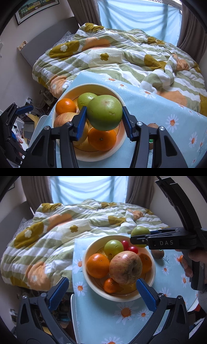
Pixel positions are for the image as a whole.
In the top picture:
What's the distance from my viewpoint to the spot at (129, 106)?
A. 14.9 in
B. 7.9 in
B
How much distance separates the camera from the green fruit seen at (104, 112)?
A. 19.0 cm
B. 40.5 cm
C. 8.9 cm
C
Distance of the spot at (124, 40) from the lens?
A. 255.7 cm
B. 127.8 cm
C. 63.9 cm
C
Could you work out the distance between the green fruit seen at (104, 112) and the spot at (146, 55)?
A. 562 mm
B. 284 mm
A
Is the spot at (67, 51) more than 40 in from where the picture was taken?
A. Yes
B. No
B
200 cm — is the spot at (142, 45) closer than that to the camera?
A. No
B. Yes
B
